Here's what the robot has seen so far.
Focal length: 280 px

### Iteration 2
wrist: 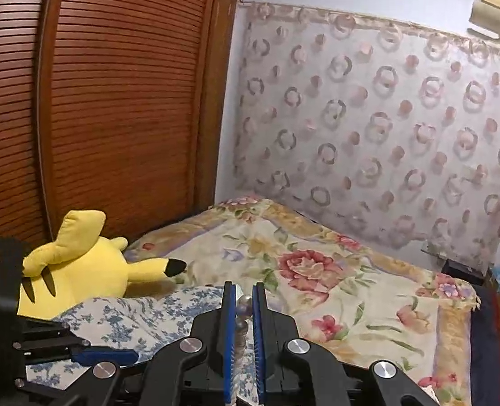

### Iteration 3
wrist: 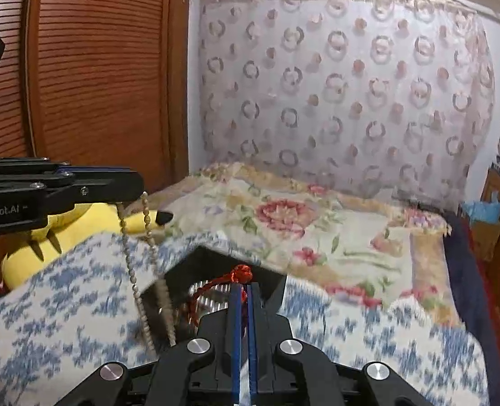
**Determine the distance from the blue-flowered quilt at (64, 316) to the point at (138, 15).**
It's about 1208mm.

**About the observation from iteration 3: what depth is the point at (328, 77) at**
The camera is 1812mm from the point at (328, 77).

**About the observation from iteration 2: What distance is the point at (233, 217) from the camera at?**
About 1290mm.

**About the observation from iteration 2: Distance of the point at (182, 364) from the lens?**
Looks like 67mm.

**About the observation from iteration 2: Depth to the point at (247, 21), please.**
It's roughly 1901mm from the lens.

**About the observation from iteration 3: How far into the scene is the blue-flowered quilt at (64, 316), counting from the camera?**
Depth: 295mm.

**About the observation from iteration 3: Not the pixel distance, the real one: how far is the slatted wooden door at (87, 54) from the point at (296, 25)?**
Somewhere around 1526mm.

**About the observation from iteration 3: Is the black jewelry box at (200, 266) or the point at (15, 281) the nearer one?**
The black jewelry box at (200, 266), by the look of it.

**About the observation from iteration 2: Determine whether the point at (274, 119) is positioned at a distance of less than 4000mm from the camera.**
yep

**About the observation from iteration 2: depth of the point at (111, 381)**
Approximately 56mm.

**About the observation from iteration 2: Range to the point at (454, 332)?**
720mm or so.

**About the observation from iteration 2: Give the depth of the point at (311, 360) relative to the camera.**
I'd say 70mm.

